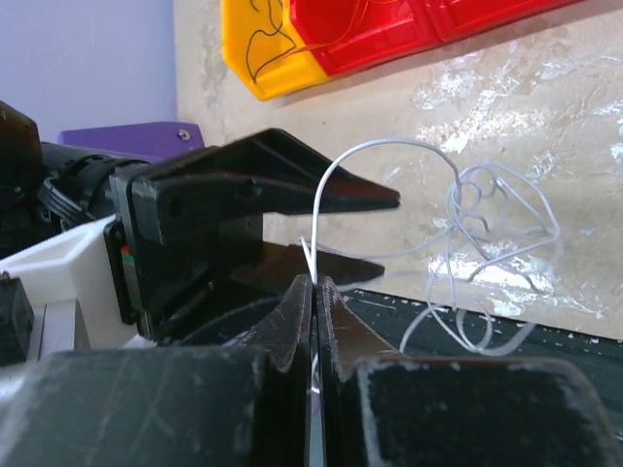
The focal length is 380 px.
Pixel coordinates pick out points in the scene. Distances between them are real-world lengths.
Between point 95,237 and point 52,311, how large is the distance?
30 millimetres

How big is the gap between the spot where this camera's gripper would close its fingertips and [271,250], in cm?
8.8

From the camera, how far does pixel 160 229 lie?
5.43 inches

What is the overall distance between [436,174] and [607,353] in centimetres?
18.0

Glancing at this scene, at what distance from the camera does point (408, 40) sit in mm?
304

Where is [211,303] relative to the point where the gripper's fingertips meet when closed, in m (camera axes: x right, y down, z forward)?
(-0.052, 0.013, 0.039)

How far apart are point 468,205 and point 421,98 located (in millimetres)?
105

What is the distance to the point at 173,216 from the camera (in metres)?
0.14

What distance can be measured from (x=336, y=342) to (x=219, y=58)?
60.4cm

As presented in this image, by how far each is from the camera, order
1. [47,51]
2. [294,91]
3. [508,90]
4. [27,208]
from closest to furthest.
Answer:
[27,208], [508,90], [294,91], [47,51]

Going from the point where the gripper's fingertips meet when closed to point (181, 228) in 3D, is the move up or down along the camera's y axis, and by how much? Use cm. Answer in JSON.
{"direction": "up", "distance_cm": 2.2}

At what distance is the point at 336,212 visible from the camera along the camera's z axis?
18.2 centimetres

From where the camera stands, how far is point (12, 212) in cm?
18.7

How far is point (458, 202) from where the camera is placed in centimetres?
32.0

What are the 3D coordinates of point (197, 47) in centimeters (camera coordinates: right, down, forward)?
(-20.3, -31.9, 63.0)

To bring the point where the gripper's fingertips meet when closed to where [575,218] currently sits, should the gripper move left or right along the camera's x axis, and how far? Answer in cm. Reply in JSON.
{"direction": "right", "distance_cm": 17.8}

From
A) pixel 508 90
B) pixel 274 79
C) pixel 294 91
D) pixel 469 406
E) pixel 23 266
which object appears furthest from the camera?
pixel 294 91

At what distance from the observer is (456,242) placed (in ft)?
1.07

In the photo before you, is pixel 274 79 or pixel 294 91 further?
pixel 294 91

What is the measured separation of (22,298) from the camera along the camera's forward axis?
0.12m

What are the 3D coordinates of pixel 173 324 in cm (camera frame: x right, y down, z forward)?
(-6.7, 3.9, 17.6)

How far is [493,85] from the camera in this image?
29.3 cm

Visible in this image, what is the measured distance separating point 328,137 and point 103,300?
326 mm

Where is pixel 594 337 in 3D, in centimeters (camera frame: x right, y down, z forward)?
(18.7, 6.7, 25.8)

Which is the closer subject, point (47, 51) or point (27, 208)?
point (27, 208)

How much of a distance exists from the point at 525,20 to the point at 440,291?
8.62 inches

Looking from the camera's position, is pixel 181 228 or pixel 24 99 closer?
pixel 181 228
